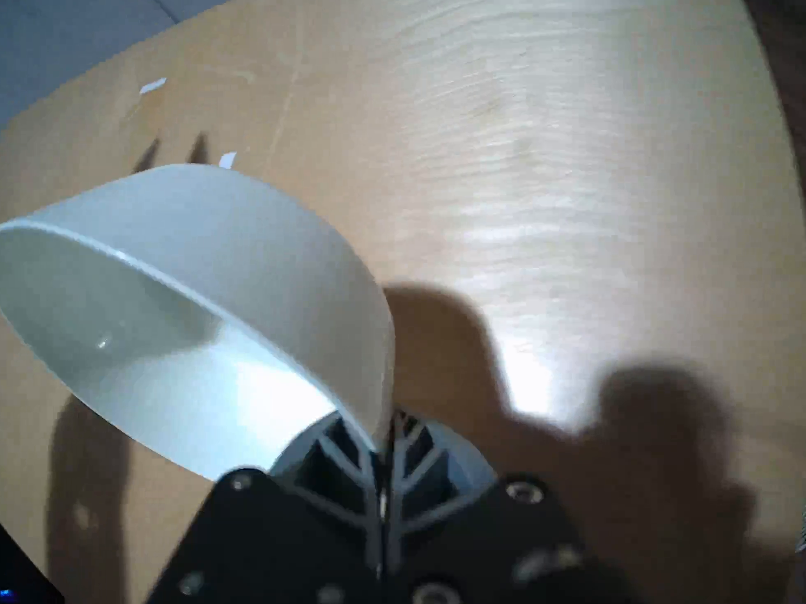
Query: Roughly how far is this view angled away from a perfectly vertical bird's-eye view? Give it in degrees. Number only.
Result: 26
